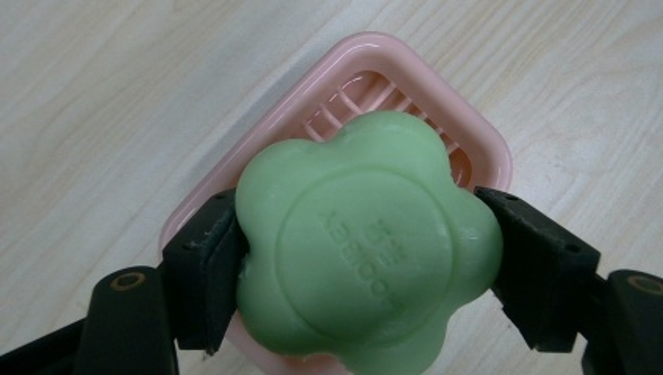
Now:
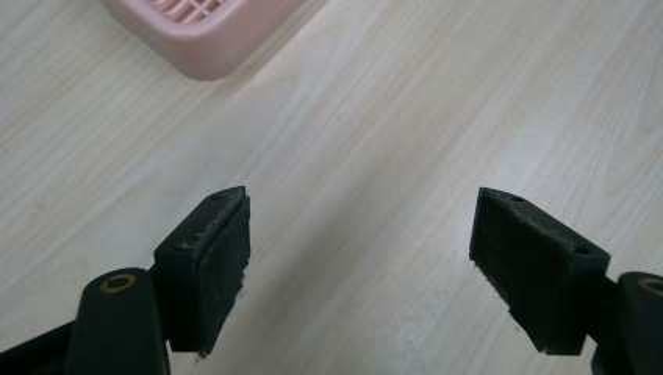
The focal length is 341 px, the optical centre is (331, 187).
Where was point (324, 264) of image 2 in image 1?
out of view
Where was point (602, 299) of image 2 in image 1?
on the gripper
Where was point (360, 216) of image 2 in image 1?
out of view
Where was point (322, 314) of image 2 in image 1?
out of view
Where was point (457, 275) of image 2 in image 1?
out of view
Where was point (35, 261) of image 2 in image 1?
out of view
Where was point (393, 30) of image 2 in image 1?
hidden
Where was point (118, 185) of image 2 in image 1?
out of view
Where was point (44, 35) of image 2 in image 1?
hidden
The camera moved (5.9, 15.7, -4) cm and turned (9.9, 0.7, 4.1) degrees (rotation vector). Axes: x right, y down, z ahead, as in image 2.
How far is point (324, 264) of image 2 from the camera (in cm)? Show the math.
Same point in image 1: out of view, so can't triangulate
Estimated depth ≈ 16.0 cm
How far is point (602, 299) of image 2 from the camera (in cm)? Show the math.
Same point in image 1: it moves with the camera, so can't triangulate
Estimated depth ≈ 6.7 cm
